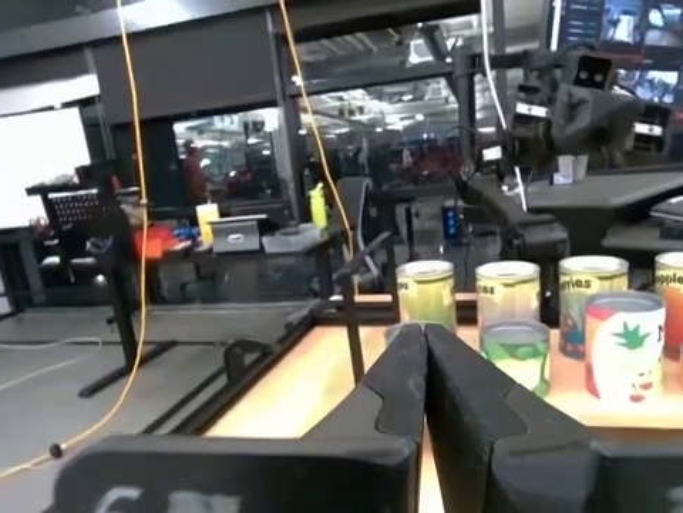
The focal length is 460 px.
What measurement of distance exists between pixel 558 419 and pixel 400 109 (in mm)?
3702

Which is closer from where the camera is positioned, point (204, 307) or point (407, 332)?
point (407, 332)

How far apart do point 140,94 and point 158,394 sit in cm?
252.7

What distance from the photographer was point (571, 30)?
896 mm

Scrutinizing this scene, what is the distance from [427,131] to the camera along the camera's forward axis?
352.7cm

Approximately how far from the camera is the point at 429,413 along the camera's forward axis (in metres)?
0.089

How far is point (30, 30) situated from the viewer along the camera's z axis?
3.921 metres

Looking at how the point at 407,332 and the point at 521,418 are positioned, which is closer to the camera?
the point at 521,418

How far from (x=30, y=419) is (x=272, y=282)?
1.867 m

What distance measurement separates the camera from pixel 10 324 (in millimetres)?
4430

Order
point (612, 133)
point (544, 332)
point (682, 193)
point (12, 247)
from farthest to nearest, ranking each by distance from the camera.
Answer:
point (12, 247), point (682, 193), point (612, 133), point (544, 332)

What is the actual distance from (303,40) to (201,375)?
2.563 meters

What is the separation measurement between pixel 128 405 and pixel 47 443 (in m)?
0.392

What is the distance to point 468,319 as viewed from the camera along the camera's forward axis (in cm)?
74.8

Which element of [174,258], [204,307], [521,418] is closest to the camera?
[521,418]

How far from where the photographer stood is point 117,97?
12.808 ft

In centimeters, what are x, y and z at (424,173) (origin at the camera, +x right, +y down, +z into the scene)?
(65.5, -64.8, 356.4)

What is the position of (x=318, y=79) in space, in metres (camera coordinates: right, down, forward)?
(-0.179, -1.404, 3.685)

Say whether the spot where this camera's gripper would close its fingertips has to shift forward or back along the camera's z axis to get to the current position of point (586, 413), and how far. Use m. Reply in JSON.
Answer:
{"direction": "forward", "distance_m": 0.270}

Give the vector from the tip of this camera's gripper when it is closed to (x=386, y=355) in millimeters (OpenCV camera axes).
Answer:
(-10, -1, -21)

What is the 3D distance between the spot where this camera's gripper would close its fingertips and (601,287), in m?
0.414

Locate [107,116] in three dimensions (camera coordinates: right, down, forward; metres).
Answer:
(-1.919, -1.154, 3.940)

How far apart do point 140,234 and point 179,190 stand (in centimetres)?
174.3

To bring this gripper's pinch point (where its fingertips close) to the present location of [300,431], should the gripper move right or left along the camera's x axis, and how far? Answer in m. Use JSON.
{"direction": "left", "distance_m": 0.062}

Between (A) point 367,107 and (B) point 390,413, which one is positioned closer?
(B) point 390,413

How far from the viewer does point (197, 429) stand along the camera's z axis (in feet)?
1.690

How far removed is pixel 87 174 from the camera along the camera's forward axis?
2267 millimetres
